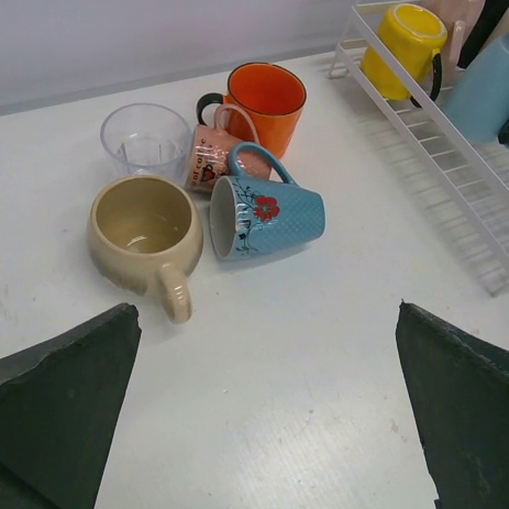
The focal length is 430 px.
What's the beige mug @ x=144, y=228's width?
~9.3 cm

Does the beige mug @ x=144, y=228 or the orange mug @ x=264, y=89 sit farther from the camera?
the orange mug

How far away does the small pink mug @ x=213, y=144 sit from the point where this was shot?
~44.2 cm

Could you tell me the width of the blue patterned mug @ x=259, y=217?
~9.9 cm

